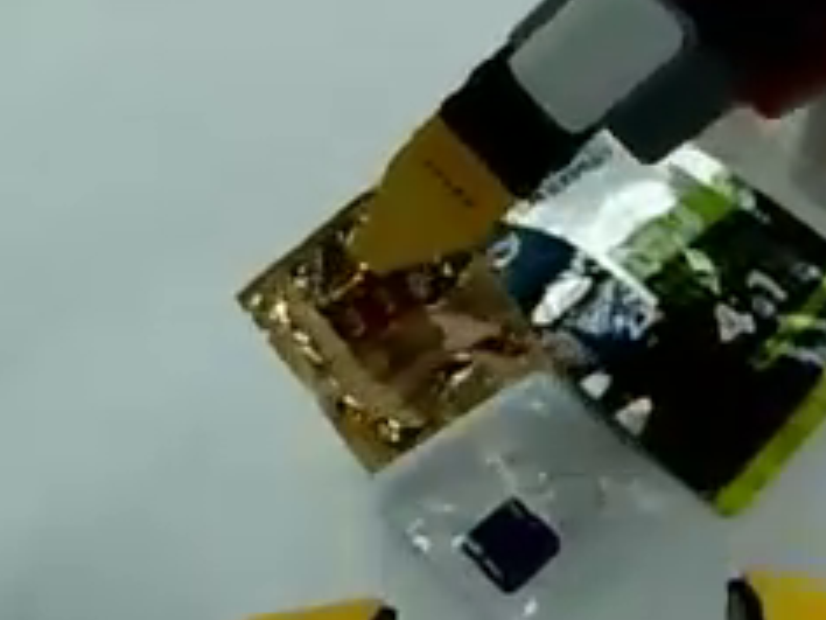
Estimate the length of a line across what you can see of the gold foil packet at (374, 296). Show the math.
Physical size ≈ 6.3 cm
Opposite edges: (323, 228), (463, 415)
Apparent size = √((463 - 323)² + (415 - 228)²) = 234 px
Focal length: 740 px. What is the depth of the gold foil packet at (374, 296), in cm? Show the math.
Depth = focal length · physical size / apparent size = 740 · 6.3 / 234 = 19.9 cm
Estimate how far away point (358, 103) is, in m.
0.341
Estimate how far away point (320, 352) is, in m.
0.193
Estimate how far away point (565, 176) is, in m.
0.299
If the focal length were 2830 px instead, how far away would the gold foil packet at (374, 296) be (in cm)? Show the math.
Depth = focal length · physical size / apparent size = 2830 · 6.3 / 234 = 76.2 cm
